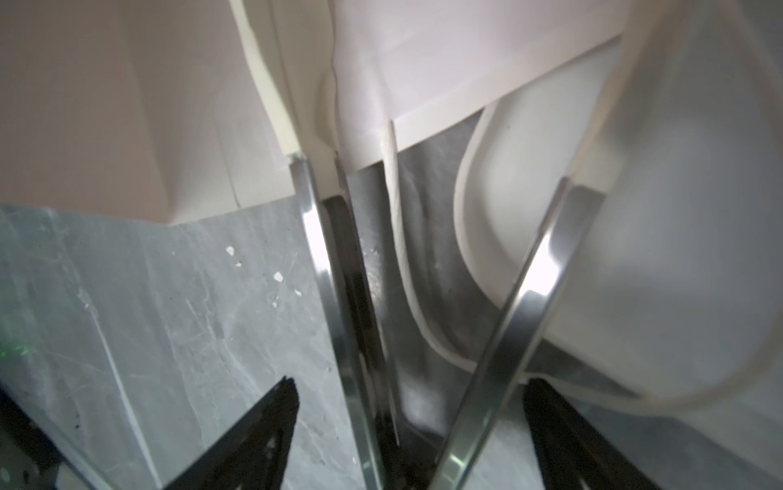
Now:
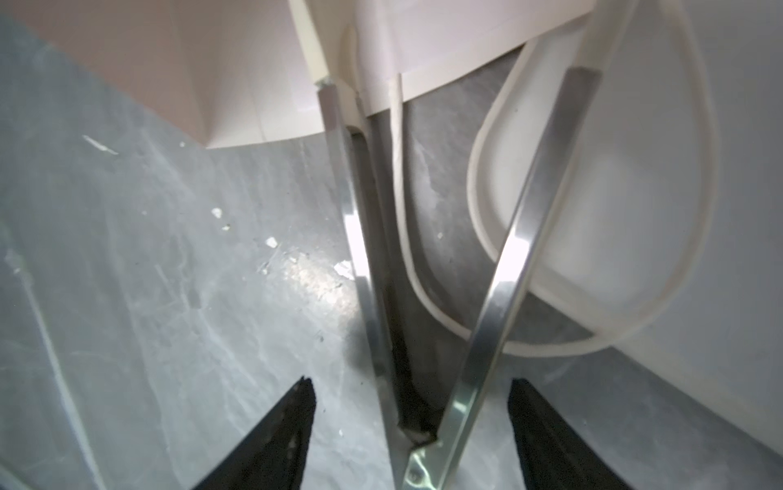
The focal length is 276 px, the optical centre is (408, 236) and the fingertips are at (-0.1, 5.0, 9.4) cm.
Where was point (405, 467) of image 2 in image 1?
out of view
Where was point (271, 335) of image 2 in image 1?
[285, 364]
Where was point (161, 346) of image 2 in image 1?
[196, 371]
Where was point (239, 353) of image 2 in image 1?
[259, 380]
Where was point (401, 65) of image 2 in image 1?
[392, 110]
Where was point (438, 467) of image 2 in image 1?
out of view
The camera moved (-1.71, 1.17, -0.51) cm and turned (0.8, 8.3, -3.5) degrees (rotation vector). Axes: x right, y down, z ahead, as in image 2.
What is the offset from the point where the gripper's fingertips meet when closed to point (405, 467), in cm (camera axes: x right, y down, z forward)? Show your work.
In image 1: out of view, so can't triangulate
Depth by eye ~ 9.7 cm
Right of the camera ~ -0.1 cm
Down from the camera ~ 7.7 cm
Offset = (right, down, depth) - fingertips = (-0.1, 7.7, 9.7) - (-0.1, 5.0, 9.4) = (0.0, 2.7, 0.3) cm
Is that point where the fingertips would close? no
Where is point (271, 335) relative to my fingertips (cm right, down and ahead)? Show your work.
In image 1: (285, 364)
Lens distortion: small
With the camera's turn undone = (285, 364) rotated by (-0.8, -8.3, 3.5) degrees = (224, 370)
Disparity in x = 224 - 271 = -47 px
Pixels from centre = 224 - 408 = -184 px
Depth = (focal length * move right - pixels from centre * move ahead) / disparity = (276 * (-1.71) - (-184) * (-0.51)) / (-47) = (-471.96 - 93.84) / (-47) = -565.8 / (-47) = 12.0 cm
Right of the camera ~ -6.0 cm
Down from the camera ~ 4.0 cm
Offset = (right, down, depth) - fingertips = (-6.0, 4.0, 12.0) - (-0.1, 5.0, 9.4) = (-5.9, -1.0, 2.6) cm
Is that point where the fingertips would close? no
